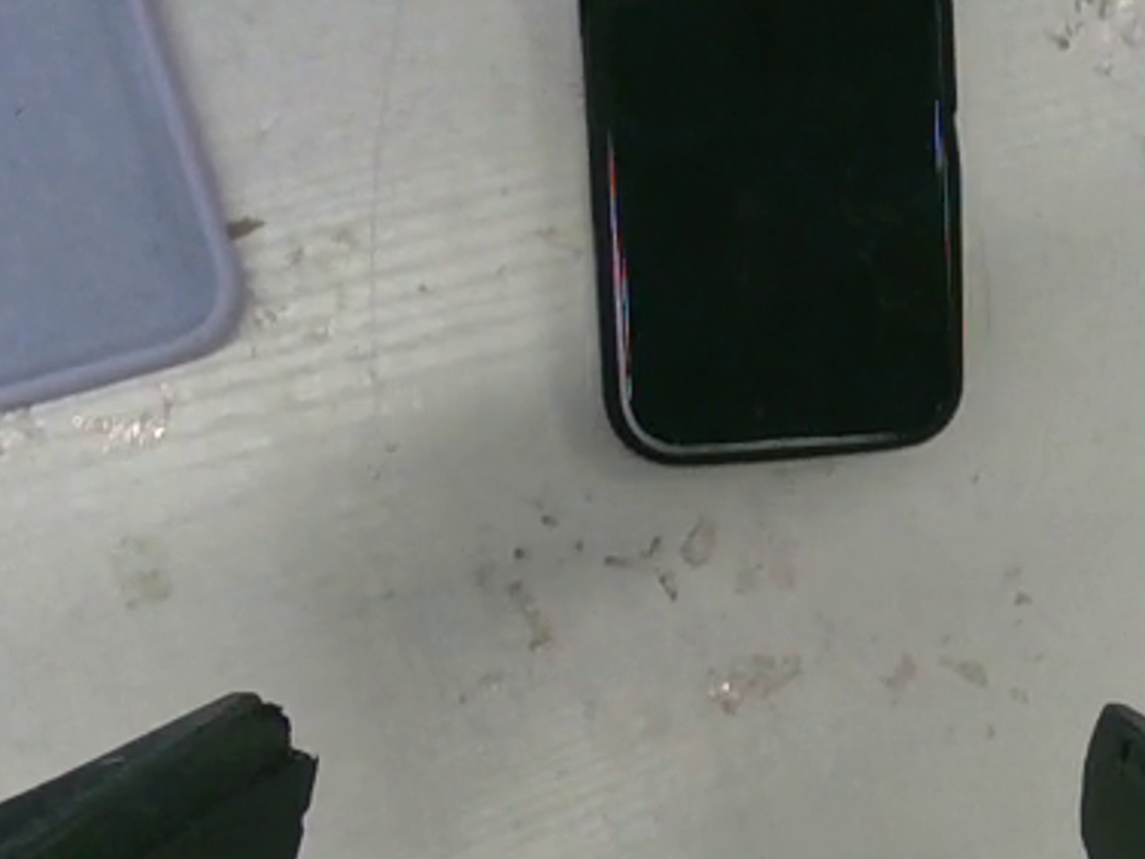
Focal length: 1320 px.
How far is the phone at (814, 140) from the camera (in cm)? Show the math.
Actual span ≈ 7.5 cm
Edges: (590, 150), (954, 134)
Span in pixels = √((954 − 590)² + (150 − 134)²) = 364 px
Distance = focal length × actual span / span in pixels = 1320 × 7.5 / 364 = 27.2 cm
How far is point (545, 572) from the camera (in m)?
0.276
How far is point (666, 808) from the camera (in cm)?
28.9
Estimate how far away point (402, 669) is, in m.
0.273
